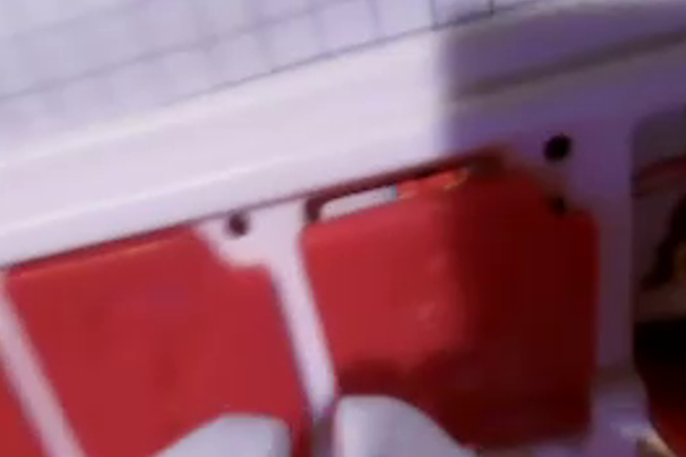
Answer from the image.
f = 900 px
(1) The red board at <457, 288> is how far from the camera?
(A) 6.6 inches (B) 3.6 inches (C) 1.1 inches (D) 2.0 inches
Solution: (B)
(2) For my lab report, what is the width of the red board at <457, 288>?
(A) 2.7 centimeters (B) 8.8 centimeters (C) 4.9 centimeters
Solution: (A)
